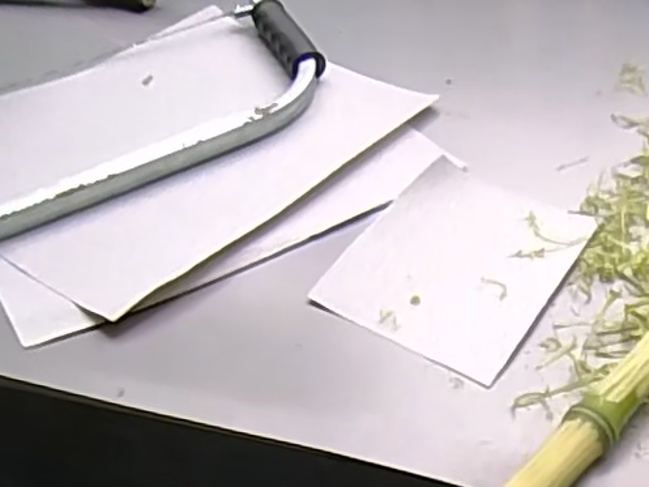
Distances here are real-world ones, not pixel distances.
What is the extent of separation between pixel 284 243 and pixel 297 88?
147mm

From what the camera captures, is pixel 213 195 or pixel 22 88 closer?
pixel 213 195

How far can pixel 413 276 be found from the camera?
436 millimetres

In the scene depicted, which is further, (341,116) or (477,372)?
(341,116)

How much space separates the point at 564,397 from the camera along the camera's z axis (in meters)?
0.363

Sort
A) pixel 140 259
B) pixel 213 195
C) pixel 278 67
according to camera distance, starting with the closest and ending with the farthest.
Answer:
pixel 140 259 → pixel 213 195 → pixel 278 67

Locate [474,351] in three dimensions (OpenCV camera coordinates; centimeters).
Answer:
(7.4, 5.3, 39.0)

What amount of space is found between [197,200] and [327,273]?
0.328 feet

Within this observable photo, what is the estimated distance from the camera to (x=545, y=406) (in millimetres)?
361

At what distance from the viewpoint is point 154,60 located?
62.0 centimetres

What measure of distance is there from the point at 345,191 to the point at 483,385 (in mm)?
166

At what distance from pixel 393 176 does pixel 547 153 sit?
10.5cm

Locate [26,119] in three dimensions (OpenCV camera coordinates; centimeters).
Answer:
(-20.0, -8.3, 55.6)

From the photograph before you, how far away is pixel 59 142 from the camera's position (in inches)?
21.90

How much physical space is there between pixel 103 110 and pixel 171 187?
111 mm

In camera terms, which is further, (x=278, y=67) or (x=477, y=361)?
(x=278, y=67)

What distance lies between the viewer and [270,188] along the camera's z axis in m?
0.494

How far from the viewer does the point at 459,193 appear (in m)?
0.480

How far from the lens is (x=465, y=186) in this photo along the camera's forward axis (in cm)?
48.7

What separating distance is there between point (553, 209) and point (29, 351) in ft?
0.971

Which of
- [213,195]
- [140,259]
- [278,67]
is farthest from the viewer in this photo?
[278,67]

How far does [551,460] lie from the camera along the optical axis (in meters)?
0.315

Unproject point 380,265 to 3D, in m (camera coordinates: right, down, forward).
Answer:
(0.031, 0.013, 0.444)
